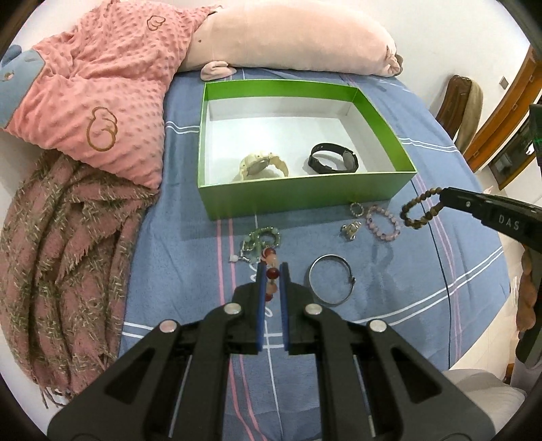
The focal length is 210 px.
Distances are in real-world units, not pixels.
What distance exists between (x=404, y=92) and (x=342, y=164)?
53.0 cm

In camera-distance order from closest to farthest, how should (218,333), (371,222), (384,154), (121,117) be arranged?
(218,333) → (121,117) → (371,222) → (384,154)

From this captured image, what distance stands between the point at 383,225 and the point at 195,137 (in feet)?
1.068

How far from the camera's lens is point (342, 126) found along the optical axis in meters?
0.360

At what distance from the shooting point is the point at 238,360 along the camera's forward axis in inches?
7.19

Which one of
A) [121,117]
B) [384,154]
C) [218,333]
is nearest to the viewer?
[218,333]

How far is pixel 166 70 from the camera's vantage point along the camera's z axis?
0.313 metres

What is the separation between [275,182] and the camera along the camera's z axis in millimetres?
203

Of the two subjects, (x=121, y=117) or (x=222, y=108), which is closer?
(x=121, y=117)

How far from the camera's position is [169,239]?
23.4 centimetres

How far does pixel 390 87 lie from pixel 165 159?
0.694 metres

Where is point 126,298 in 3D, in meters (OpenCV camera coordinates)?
(-0.174, 0.100, 0.194)

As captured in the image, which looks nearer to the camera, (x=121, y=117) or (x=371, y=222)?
(x=121, y=117)

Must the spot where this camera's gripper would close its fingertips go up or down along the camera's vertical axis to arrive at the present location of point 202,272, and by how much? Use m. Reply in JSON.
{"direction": "down", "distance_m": 0.029}

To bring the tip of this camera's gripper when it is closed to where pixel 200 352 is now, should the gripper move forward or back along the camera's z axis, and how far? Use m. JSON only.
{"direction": "back", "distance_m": 0.076}

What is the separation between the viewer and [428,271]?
247 mm

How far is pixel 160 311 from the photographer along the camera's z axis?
0.639ft

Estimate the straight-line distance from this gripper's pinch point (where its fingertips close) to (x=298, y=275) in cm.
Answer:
11.3

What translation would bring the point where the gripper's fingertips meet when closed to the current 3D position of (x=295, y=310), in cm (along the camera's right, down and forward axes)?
(1.1, 0.5, -4.9)

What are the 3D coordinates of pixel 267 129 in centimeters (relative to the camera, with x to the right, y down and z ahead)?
(-0.5, -14.6, 33.2)

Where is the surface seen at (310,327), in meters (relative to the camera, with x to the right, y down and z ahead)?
(0.015, 0.043, 0.072)

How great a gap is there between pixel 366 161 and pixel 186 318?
353 mm

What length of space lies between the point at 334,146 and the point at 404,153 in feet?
0.363

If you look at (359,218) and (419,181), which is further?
(419,181)

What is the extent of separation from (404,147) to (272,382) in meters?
0.480

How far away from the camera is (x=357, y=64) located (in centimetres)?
43.1

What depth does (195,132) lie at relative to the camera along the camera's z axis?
0.317m
